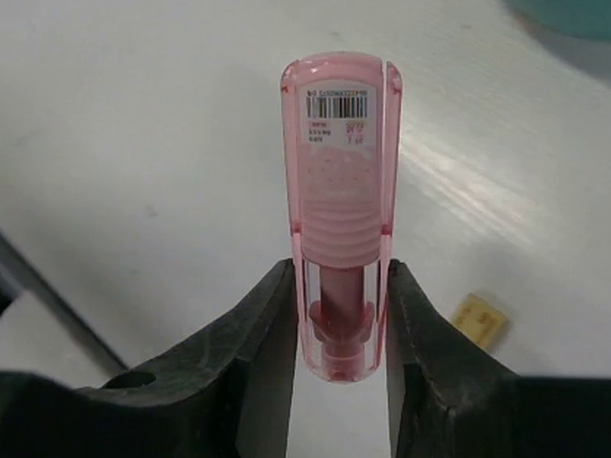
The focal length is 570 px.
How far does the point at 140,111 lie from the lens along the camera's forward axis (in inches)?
15.34

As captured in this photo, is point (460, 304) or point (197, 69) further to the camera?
point (197, 69)

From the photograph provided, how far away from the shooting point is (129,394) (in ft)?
0.224

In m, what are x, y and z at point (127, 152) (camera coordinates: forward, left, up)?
(0.390, 0.117, 0.051)

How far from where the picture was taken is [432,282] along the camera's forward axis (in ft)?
0.973

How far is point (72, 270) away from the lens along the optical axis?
39.7 cm

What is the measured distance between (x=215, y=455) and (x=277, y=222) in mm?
269

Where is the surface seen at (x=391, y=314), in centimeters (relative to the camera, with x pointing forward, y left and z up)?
(11.6, -1.8, -1.7)

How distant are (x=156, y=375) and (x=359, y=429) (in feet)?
0.805

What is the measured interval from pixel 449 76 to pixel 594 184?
3.77 inches

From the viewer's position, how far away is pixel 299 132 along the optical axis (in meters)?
0.127

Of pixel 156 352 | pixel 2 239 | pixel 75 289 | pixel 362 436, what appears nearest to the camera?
pixel 362 436

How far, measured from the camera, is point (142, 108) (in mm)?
389

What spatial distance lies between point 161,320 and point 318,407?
11.4 cm

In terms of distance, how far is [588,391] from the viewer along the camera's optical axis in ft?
0.105

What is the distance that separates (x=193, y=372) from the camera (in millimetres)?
81

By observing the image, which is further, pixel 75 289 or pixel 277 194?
pixel 75 289
